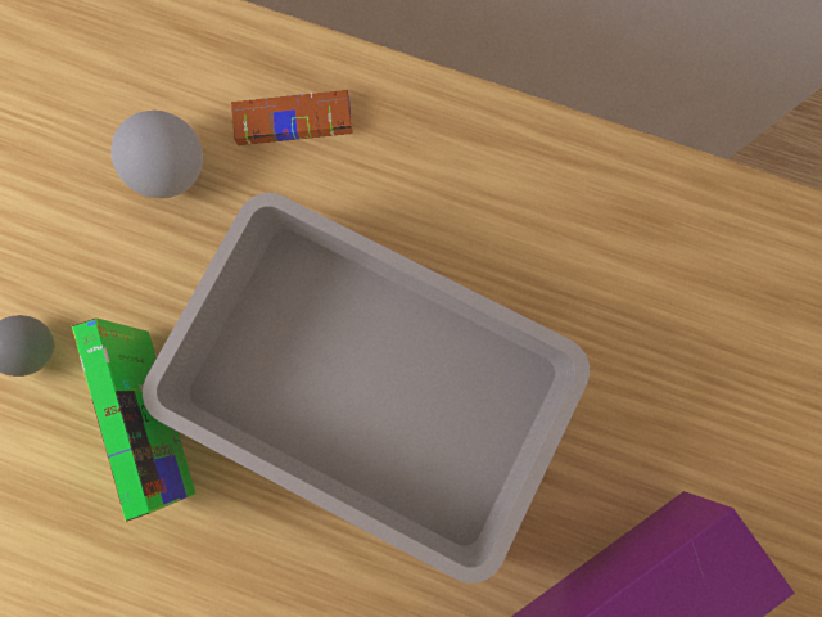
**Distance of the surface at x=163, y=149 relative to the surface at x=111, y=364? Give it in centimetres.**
about 13.7 cm

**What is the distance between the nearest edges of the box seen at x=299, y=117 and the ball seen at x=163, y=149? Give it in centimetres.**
about 2.3 cm

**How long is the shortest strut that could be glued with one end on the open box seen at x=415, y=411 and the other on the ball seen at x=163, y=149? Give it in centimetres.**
about 5.3 cm

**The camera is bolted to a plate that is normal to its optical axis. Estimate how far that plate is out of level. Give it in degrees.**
about 8°

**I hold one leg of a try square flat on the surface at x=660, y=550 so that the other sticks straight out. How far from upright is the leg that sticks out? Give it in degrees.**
about 90°

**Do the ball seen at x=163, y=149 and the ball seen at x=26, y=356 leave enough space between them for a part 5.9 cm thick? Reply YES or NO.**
YES

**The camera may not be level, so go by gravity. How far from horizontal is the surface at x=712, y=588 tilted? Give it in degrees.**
about 0°

